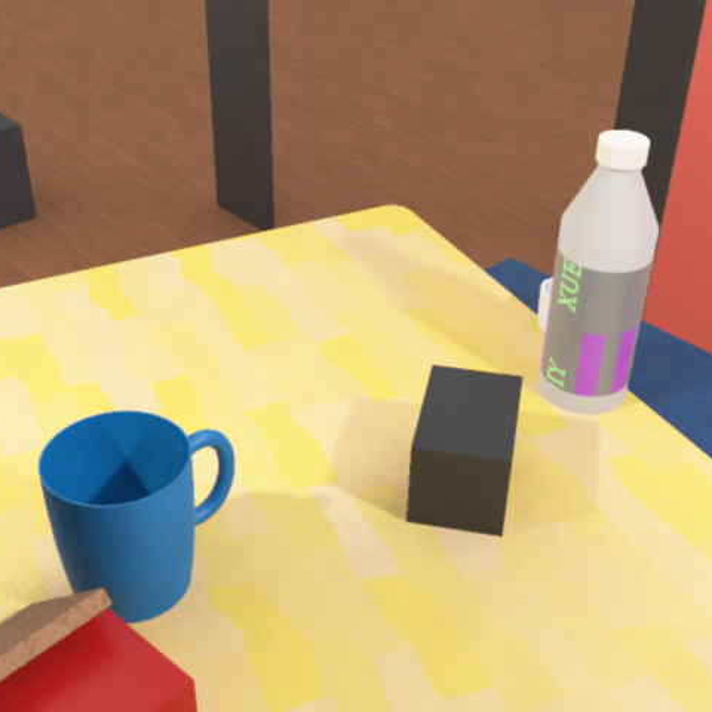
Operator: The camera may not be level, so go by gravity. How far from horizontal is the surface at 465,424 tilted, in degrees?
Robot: 0
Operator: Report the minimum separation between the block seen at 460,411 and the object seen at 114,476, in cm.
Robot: 10
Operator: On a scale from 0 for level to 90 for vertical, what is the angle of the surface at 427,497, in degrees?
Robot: 90
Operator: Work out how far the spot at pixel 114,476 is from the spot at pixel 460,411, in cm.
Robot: 20
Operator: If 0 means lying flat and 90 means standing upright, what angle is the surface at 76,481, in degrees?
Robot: 87
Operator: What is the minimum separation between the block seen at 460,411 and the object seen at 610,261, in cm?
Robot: 6
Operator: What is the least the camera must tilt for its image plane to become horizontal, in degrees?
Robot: 56
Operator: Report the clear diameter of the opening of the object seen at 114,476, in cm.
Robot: 7
